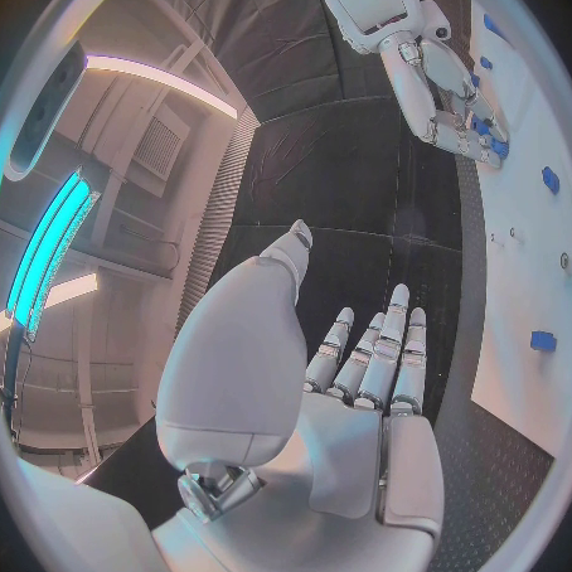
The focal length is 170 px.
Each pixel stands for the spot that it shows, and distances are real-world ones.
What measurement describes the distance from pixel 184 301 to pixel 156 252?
0.627 m

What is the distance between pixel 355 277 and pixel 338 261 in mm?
92

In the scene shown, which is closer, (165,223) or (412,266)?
(412,266)

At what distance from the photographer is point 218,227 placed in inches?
46.87

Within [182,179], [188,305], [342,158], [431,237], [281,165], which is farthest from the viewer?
[182,179]

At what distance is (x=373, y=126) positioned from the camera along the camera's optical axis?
27.10 inches

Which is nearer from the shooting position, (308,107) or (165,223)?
(308,107)

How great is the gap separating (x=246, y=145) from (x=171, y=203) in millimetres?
1000

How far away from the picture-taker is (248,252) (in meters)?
0.938

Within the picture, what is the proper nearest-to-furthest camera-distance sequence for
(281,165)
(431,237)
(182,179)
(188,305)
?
(431,237) < (281,165) < (188,305) < (182,179)

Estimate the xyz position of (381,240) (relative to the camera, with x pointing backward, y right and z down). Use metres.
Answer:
(-0.600, 0.370, -0.147)

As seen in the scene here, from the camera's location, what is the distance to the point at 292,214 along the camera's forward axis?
2.730 ft

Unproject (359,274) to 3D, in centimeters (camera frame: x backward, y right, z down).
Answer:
(-62.2, 28.3, -3.8)

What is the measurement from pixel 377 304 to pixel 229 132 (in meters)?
1.721

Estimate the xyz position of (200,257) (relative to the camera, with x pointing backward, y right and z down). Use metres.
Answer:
(-1.274, -0.681, -0.185)

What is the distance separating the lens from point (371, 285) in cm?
59.1

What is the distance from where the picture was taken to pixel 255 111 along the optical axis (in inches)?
42.38

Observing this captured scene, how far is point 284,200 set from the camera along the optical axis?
2.878 ft

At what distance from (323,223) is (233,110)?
5.019 feet

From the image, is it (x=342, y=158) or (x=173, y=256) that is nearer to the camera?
(x=342, y=158)

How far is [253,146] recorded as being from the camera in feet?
3.674

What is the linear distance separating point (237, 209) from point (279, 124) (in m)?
0.599

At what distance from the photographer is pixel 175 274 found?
1544 mm
